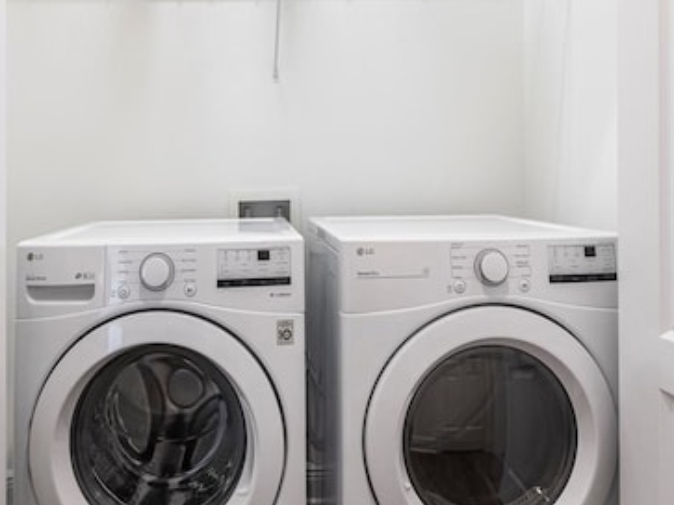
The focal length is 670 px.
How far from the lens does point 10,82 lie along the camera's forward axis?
1953 millimetres

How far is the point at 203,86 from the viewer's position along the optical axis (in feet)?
6.71

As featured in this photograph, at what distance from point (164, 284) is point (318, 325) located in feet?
1.57

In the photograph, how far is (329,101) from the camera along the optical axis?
2.10m

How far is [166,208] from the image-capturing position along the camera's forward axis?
6.67 feet

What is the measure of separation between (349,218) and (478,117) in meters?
0.54

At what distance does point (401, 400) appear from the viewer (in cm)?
132

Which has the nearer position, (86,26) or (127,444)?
(127,444)

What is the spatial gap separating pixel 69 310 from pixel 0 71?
18.2 inches

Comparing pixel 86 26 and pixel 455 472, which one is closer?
pixel 455 472

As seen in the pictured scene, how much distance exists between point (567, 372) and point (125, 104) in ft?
4.73

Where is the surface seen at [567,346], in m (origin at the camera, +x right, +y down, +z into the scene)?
(0.45, 0.18, 1.37)

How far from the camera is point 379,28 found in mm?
2116

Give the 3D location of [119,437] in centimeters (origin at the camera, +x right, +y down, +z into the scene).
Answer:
(-46, 39, 139)

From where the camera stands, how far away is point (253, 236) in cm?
141

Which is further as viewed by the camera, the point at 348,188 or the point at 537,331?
the point at 348,188

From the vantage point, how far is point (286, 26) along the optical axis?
6.81ft

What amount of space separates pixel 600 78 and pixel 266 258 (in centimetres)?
98

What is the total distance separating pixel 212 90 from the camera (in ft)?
6.72

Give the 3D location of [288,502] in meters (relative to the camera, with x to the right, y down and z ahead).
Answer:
(-0.10, 0.50, 1.33)

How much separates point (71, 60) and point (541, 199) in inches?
58.2
